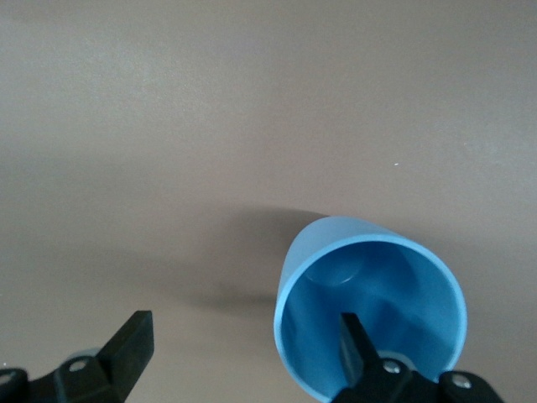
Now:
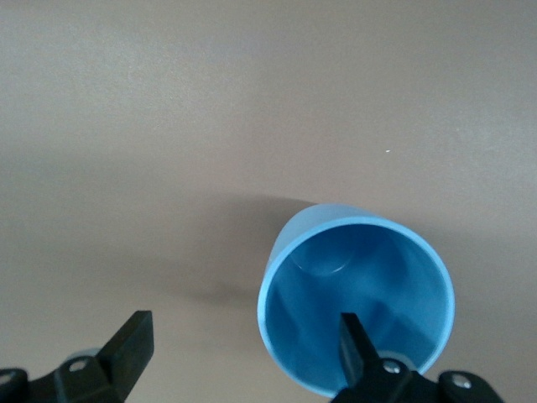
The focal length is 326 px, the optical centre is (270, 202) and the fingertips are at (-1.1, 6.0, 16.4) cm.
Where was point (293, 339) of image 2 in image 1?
[303, 346]
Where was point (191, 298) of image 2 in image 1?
[197, 301]
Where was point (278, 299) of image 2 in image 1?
[290, 308]
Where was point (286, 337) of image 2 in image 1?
[297, 345]
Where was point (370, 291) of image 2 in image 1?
[381, 300]
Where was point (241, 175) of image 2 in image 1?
[251, 186]
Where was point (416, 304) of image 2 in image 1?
[429, 313]
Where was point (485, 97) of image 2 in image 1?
[492, 113]
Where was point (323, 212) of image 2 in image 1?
[335, 228]
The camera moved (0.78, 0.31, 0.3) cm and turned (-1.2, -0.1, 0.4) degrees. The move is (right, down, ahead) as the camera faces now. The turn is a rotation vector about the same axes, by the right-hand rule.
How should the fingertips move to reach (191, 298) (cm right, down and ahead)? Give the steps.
Same point in image 1: (197, 301)
Lens distortion: small
Without the rotation = (197, 301) rotated by (1.2, 0.1, -0.4) degrees = (199, 294)
Shift in x = 199 - 191 = 8 px, too small to triangulate
Estimated depth ≈ 24.2 cm
Right of the camera = (x - centre x) · depth / focal length = (191 - 270) · 24.2 / 326 = -5.9 cm
Down from the camera = (y - centre y) · depth / focal length = (298 - 202) · 24.2 / 326 = 7.1 cm
Offset = (right, down, depth) - fingertips = (-5.9, 7.1, 24.2) - (-1.1, 6.0, 16.4) = (-4.8, 1.1, 7.8) cm
Between the fingers? no
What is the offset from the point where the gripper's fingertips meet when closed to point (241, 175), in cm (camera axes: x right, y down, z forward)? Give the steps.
Same point in image 1: (251, 186)
Lens distortion: small, but the point shifts too little to triangulate reliably
Estimated depth ≈ 22.7 cm
Right of the camera = (x - centre x) · depth / focal length = (241 - 270) · 22.7 / 326 = -2.0 cm
Down from the camera = (y - centre y) · depth / focal length = (175 - 202) · 22.7 / 326 = -1.9 cm
Offset = (right, down, depth) - fingertips = (-2.0, -1.9, 22.7) - (-1.1, 6.0, 16.4) = (-0.9, -7.9, 6.3) cm
Between the fingers? no
